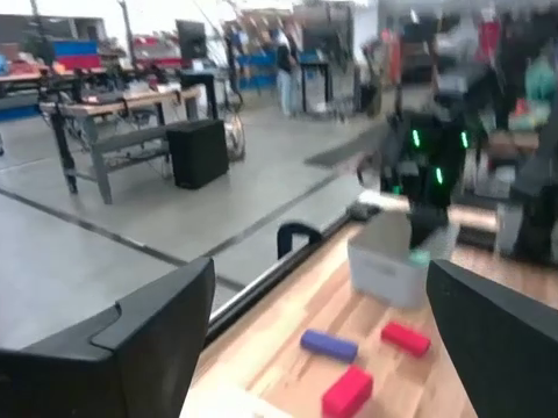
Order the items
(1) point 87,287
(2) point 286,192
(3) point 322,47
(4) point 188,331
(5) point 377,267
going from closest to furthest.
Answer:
(4) point 188,331
(5) point 377,267
(1) point 87,287
(2) point 286,192
(3) point 322,47

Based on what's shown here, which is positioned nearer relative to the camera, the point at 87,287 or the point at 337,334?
the point at 337,334

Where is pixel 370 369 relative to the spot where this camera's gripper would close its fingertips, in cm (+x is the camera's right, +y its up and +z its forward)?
(10.2, -18.6, 36.4)

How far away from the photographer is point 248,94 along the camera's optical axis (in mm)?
5543

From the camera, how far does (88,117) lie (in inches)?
123.95

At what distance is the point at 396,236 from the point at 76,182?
3.900m

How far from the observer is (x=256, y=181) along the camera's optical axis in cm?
371.8

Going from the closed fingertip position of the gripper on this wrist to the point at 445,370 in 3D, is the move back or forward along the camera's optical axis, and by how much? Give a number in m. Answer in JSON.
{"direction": "forward", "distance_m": 0.352}

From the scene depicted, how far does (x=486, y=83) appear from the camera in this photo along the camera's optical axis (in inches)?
19.06

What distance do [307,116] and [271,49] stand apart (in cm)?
110.5

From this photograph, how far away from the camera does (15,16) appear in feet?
14.855

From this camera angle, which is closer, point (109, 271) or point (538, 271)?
point (538, 271)

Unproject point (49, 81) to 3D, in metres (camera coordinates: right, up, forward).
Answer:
(-2.090, 1.160, 3.504)

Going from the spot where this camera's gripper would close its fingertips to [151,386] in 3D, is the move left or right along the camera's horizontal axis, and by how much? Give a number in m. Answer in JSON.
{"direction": "left", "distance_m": 0.038}

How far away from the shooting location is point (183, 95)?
371.1cm

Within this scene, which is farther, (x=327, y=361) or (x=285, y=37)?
(x=285, y=37)

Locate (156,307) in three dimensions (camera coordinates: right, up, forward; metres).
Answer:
(-0.024, -0.019, 0.074)

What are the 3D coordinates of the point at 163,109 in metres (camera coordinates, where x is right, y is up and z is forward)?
(-1.208, 1.041, 4.004)

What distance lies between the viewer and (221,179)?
3889 millimetres

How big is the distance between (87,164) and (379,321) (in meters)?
3.734

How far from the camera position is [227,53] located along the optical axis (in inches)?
194.95

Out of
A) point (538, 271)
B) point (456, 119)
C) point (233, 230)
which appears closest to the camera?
point (456, 119)

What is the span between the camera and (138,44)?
14.899 feet

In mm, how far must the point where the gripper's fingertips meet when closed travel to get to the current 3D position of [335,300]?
520

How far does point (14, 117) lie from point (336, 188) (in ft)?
14.285

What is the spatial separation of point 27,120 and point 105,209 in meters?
3.270

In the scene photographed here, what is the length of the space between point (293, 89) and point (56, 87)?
2985 mm
